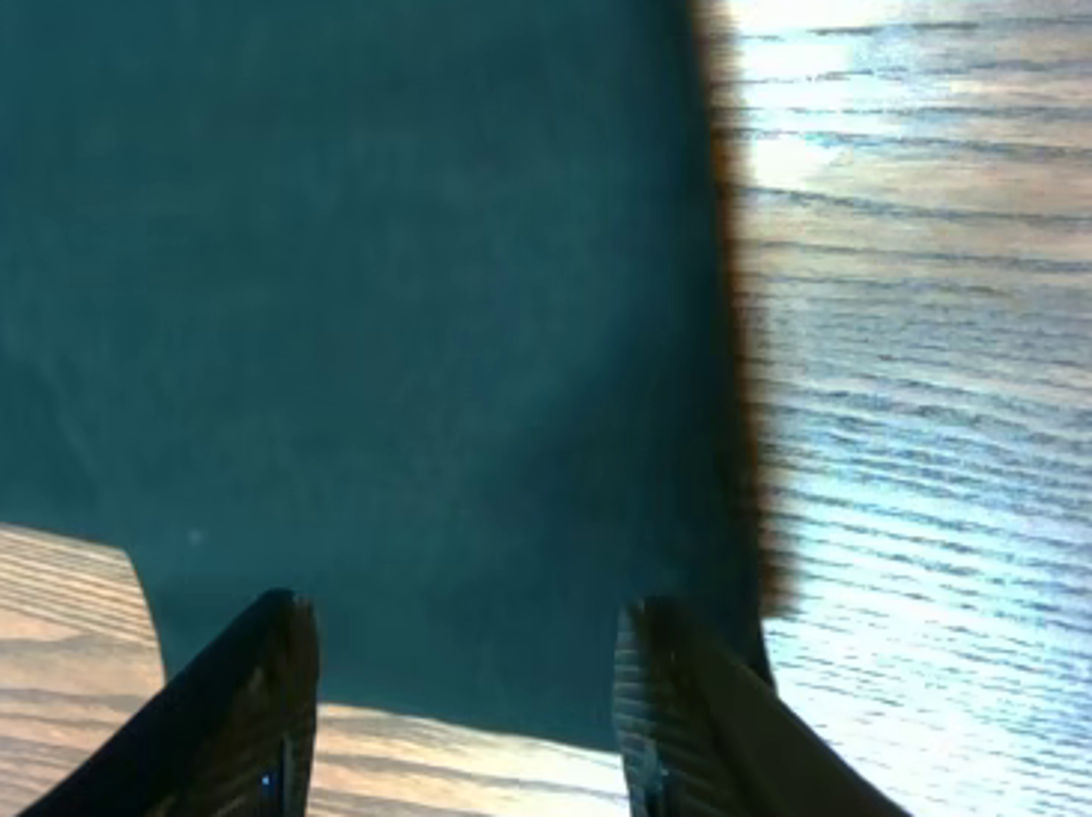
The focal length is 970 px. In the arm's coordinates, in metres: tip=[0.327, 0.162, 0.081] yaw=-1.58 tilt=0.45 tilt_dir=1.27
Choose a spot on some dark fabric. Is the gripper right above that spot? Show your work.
Dark fabric: pixel (195, 40)
Going straight down, the gripper lands at: (670, 361)
Error right in the picture: about -0.099 m
Error up in the picture: about 0.052 m
Picture right, in the arm's axes = (cos(yaw), sin(yaw)) = (cos(-1.58), sin(-1.58)) = (-0.009, -1.000)
Picture up, in the arm's axes = (-sin(yaw), cos(yaw)) = (1.000, -0.009)
Move = error right * picture right + error up * picture up = -0.099 * (-0.009, -1.000) + 0.052 * (1.000, -0.009) = (0.053, 0.099) m
Target = tip + move = (0.327, 0.162) + (0.053, 0.099) = (0.380, 0.261) m
Distance to move = sqrt(0.053^2 + 0.099^2) = 0.112 m
Lined up (within 0.02 m)? 0.112 >= 0.02, so no
